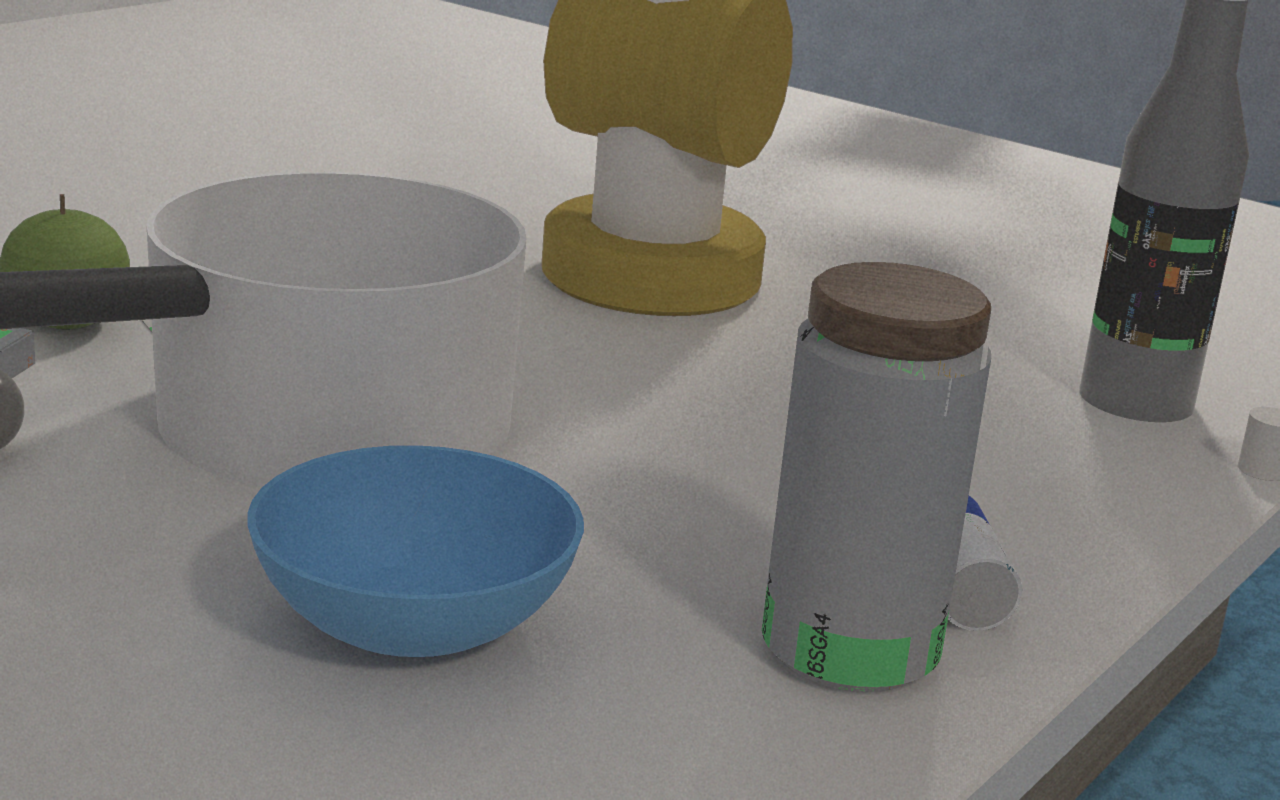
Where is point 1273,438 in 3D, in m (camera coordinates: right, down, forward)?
(0.304, 0.018, 0.892)

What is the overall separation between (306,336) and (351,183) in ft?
0.546

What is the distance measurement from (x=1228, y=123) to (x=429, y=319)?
0.406 m

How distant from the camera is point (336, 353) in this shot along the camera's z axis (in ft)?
2.559

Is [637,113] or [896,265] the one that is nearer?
[896,265]

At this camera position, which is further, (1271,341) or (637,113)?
(1271,341)

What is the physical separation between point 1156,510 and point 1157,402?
0.109m

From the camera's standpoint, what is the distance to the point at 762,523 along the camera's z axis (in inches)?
32.10

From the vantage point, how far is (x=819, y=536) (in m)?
0.670

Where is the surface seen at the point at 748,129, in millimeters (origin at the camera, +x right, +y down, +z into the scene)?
(60, -150, 1034)

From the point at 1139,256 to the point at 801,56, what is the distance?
11.113ft

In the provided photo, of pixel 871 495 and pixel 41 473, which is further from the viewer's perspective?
pixel 41 473

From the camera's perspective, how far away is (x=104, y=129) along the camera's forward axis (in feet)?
4.240

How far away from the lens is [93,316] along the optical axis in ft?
2.422

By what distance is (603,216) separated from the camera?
1060 mm

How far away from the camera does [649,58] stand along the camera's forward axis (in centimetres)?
99.9

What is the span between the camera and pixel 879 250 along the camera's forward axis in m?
1.183

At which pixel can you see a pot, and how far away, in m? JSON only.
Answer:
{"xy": [308, 347], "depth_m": 0.778}
